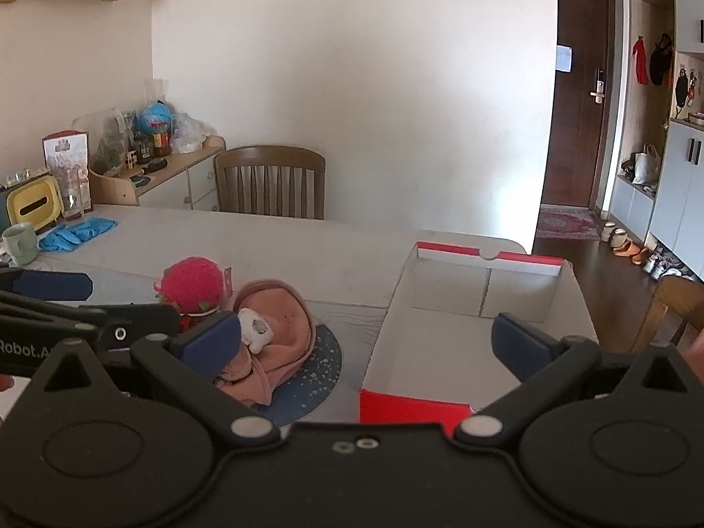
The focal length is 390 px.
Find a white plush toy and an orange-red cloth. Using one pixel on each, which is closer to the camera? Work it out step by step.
White plush toy: pixel (256, 330), depth ≈ 43.1 cm
Orange-red cloth: pixel (639, 52), depth ≈ 228.1 cm
Comparison: 43.1 < 228.1
Answer: white plush toy
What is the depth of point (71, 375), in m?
0.065
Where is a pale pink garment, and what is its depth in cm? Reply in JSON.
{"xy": [250, 378], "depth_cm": 37.7}
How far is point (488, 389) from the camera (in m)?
0.404
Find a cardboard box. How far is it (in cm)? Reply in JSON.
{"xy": [433, 368], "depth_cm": 44.1}
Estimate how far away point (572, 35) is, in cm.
252.4
